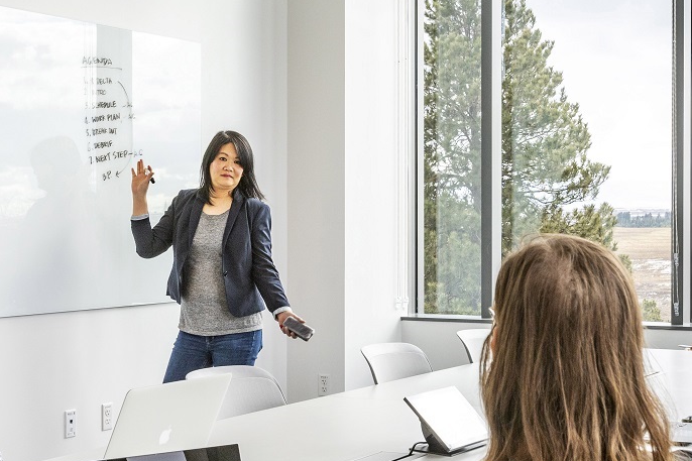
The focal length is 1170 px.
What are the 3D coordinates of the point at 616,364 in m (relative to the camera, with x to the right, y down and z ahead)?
(0.35, 0.17, 1.51)

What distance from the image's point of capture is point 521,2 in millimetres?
6758

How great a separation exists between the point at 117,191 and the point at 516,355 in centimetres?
404

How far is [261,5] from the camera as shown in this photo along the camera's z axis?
635cm

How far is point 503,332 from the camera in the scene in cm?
156

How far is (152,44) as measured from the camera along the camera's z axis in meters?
5.53

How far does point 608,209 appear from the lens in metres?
6.53

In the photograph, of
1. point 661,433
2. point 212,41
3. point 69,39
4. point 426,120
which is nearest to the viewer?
point 661,433

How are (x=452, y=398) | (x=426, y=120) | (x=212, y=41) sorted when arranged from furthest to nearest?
(x=426, y=120), (x=212, y=41), (x=452, y=398)

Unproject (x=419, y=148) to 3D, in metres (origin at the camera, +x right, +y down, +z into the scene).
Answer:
(0.44, -0.49, 7.05)

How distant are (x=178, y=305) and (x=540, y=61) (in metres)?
2.55

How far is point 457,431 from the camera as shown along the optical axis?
2928 mm

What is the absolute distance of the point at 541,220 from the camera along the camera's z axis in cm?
677

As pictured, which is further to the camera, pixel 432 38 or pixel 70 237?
pixel 432 38

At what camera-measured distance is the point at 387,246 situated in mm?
6914

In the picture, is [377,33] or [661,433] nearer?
[661,433]

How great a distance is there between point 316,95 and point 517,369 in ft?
16.6

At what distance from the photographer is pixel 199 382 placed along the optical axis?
7.87 ft

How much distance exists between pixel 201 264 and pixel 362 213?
1.76 meters

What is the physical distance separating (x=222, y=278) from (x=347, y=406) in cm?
153

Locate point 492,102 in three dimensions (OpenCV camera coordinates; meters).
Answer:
(0.86, -0.75, 6.80)

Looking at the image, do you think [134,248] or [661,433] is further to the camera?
[134,248]

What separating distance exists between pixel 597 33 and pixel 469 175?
1.11m
